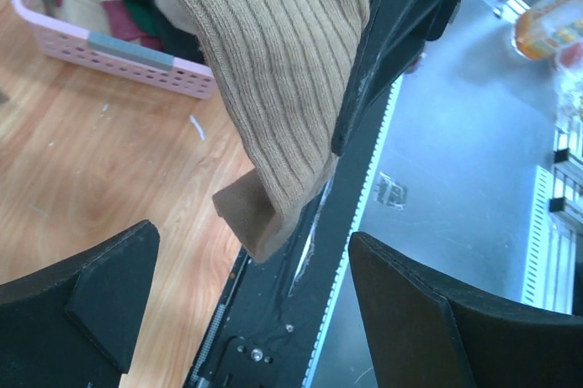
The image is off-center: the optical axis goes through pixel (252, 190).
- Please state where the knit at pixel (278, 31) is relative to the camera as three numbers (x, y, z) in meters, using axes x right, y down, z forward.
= (0.008, -0.049, 0.111)
